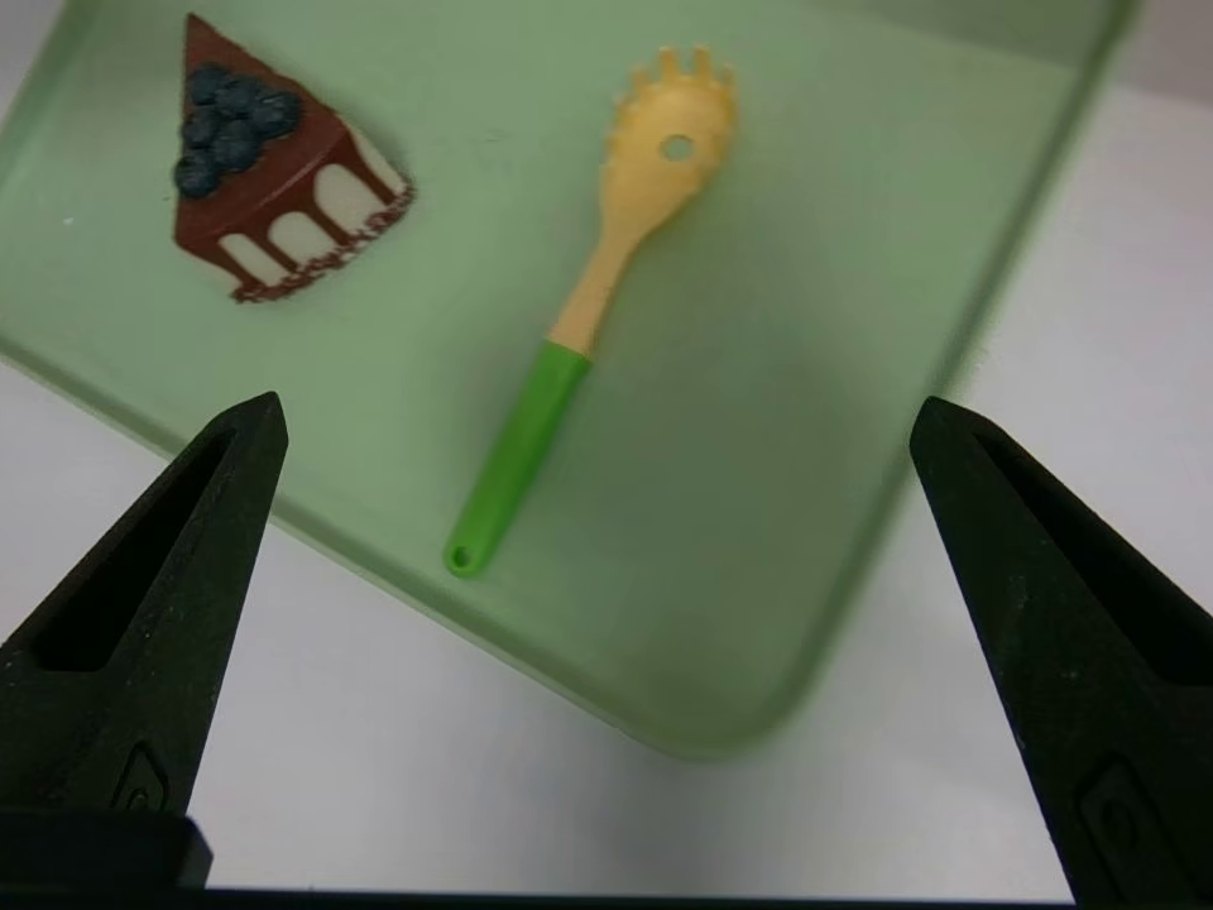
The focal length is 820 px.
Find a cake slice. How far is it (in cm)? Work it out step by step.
Pixel: (291, 191)
Opposite edges: (178, 244), (313, 96)
Span in the image = √((313 - 178)² + (244 - 96)²) = 200 px
True span ≈ 6.3 cm
Depth = focal length × true span / span in the image = 820 × 6.3 / 200 = 25.8 cm
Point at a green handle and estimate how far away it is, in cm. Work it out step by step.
Pixel: (560, 368)
Opposite edges: (456, 574), (570, 349)
Span in the image = √((570 - 456)² + (574 - 349)²) = 252 px
True span ≈ 7.8 cm
Depth = focal length × true span / span in the image = 820 × 7.8 / 252 = 25.4 cm
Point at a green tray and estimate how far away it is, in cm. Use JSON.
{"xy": [661, 595], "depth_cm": 24.1}
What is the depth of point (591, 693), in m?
0.242
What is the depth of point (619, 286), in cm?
26.2
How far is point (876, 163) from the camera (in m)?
0.246
